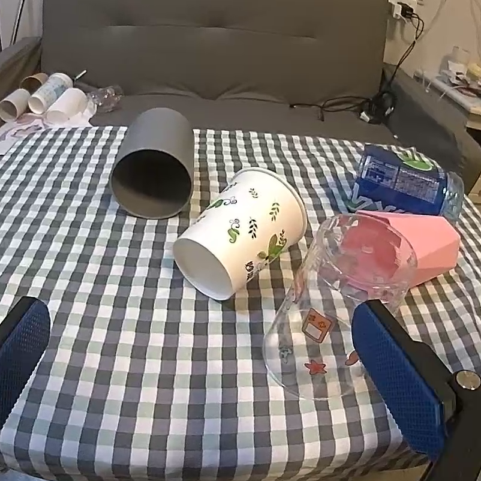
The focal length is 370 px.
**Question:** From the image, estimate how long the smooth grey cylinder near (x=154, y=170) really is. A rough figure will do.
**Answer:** I'd say 4 inches.

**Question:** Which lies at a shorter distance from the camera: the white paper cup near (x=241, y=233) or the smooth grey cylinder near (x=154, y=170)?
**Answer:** The white paper cup.

